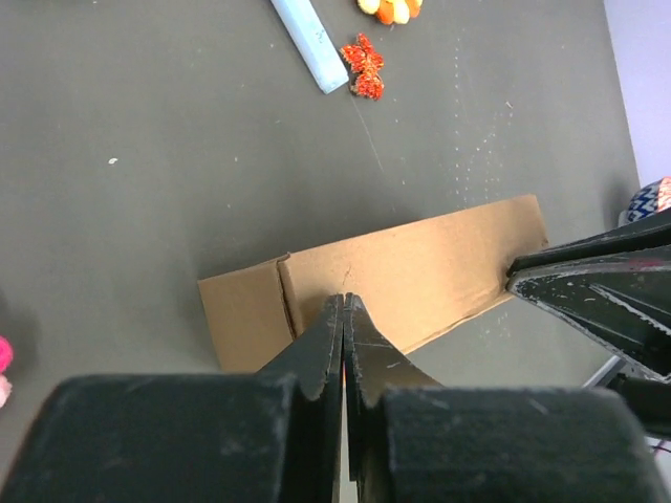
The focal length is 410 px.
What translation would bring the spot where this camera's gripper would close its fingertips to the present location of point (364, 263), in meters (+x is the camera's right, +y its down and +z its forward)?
(0.008, -0.015, 0.013)

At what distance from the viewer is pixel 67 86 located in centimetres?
18.7

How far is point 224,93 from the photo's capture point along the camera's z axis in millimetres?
233

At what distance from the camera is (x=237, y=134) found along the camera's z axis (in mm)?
235

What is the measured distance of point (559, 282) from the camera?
198 mm

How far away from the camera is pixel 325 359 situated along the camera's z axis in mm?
87

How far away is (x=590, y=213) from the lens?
503 millimetres

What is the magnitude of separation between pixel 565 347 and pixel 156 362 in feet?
1.34

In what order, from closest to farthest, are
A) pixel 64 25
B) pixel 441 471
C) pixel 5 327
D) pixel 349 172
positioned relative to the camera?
pixel 441 471
pixel 5 327
pixel 64 25
pixel 349 172

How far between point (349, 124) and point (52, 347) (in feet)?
0.71

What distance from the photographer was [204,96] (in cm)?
22.5

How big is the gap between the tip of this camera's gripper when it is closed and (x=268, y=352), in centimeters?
4.1

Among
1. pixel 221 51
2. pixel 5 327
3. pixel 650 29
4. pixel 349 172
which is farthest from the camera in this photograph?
pixel 650 29

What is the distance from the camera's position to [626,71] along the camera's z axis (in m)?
0.61

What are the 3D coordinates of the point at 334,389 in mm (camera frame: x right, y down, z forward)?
(-1, 25, 74)

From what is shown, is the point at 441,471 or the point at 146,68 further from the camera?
the point at 146,68

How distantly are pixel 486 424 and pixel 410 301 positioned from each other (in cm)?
14.4

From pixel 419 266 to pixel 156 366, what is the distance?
13.5 centimetres

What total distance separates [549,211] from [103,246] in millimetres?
424

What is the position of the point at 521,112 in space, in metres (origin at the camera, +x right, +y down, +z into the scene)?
(0.190, -0.147, 0.427)

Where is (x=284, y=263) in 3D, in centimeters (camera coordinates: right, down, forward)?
(-2.0, 0.4, 14.3)

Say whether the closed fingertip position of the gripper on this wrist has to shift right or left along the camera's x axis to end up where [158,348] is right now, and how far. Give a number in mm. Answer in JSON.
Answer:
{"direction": "left", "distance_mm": 90}

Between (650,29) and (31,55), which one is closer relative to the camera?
(31,55)

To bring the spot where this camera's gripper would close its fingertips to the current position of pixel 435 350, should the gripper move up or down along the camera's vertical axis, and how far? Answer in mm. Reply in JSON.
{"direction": "down", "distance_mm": 57}

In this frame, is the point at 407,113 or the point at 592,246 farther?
the point at 407,113

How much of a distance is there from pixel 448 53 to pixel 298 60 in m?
0.16

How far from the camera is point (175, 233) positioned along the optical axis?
210mm
